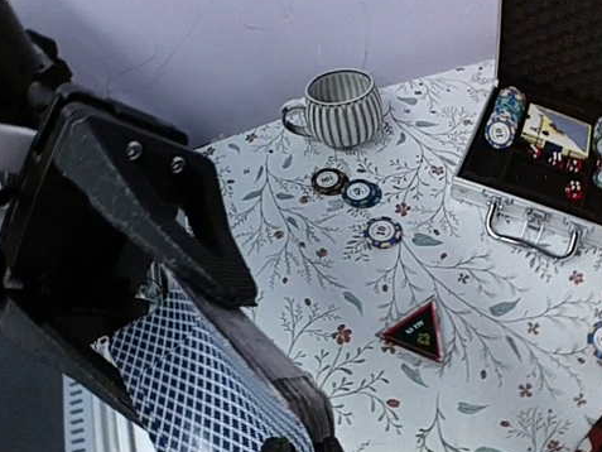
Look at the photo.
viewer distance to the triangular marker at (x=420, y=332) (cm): 38
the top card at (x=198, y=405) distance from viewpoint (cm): 11
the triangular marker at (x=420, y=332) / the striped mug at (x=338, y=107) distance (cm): 27
